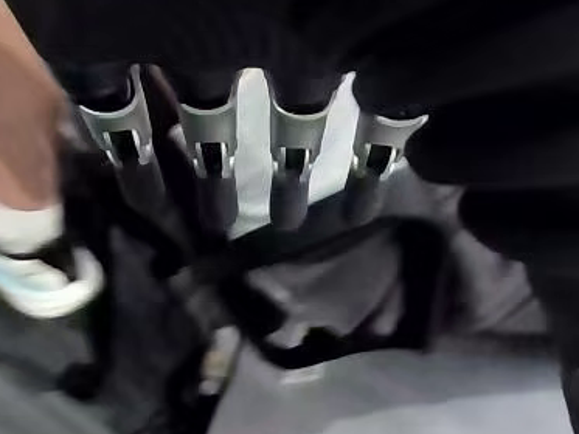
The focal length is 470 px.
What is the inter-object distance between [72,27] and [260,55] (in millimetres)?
26

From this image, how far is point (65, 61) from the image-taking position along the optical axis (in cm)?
7.8

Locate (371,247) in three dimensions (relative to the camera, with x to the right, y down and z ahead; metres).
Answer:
(0.082, 0.031, 0.464)

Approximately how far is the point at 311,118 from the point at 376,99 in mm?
73

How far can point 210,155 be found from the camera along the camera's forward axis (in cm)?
16.6

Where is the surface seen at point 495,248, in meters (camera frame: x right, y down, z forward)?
(0.032, 0.005, 0.071)

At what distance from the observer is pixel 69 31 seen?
0.071 meters

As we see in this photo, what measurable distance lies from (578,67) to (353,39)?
0.024 metres

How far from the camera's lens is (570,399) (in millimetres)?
81

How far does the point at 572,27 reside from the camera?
0.045 metres

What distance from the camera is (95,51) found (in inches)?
2.90

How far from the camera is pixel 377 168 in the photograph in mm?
154

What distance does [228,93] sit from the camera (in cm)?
14.8

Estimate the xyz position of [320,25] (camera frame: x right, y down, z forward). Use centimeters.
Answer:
(0.4, -2.2, 5.8)

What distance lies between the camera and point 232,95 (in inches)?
6.05

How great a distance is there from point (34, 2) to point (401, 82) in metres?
0.048

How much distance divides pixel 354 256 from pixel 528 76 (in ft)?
1.415
